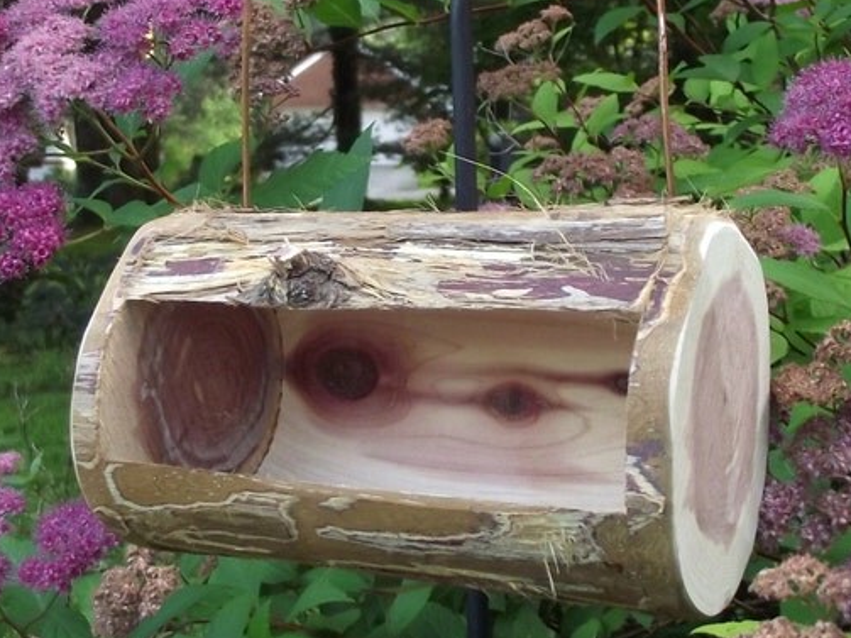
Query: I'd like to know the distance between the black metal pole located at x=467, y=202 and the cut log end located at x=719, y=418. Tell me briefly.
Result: I get 7.9 inches.
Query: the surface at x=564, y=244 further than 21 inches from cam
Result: yes
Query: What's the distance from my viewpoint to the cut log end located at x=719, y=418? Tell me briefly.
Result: The depth is 30.4 inches.
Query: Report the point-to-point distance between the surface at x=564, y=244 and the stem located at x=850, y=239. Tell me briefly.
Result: That's roughly 7.1 inches.
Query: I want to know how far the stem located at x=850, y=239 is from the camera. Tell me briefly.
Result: Roughly 34.9 inches.
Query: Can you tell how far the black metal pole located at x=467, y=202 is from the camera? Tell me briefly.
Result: Somewhere near 36.6 inches.
